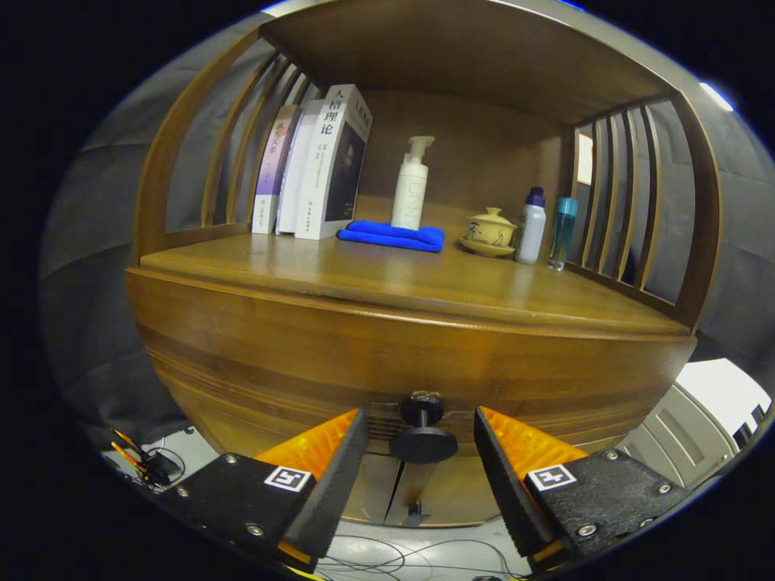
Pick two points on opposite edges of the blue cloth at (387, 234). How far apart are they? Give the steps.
Real size ≈ 13.2 cm
Edges: (343, 230), (443, 241)
Size in the image = √((443 - 343)² + (241 - 230)²) = 101 px
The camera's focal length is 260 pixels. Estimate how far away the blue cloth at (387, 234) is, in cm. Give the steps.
Distance from the camera = focal length × real size / size in the image = 260 × 13.2 / 101 = 34.0 cm
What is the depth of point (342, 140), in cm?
28.0
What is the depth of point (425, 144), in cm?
32.4
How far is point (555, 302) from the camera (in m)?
0.17
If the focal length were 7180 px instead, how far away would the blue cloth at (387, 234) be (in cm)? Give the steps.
Distance from the camera = focal length × real size / size in the image = 7180 × 13.2 / 101 = 938.4 cm
